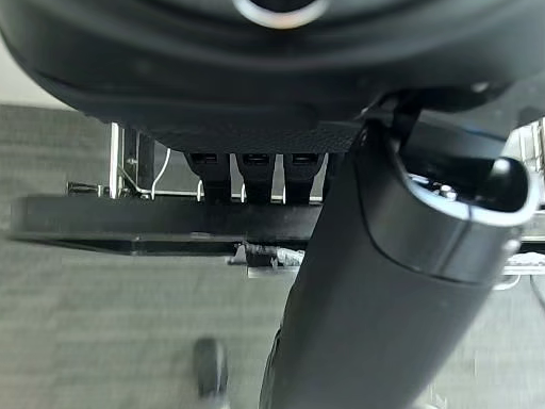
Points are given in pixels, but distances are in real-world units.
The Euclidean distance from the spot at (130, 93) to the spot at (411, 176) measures 53 millimetres.
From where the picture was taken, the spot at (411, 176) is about 60 millimetres away.
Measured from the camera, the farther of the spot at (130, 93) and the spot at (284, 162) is the spot at (284, 162).
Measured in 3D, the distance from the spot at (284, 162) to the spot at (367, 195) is 56 millimetres.
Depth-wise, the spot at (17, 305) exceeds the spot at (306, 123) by 588 millimetres.
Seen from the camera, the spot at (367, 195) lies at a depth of 65 millimetres.
